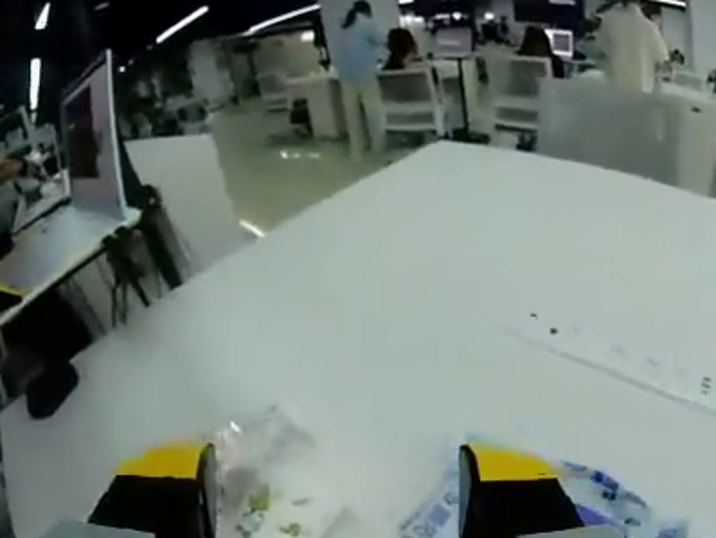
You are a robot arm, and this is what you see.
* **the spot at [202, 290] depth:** 562 millimeters
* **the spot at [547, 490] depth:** 70 millimeters
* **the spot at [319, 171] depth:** 3459 millimeters
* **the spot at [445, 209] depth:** 663 millimeters
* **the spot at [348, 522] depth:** 248 millimeters
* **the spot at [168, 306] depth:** 536 millimeters
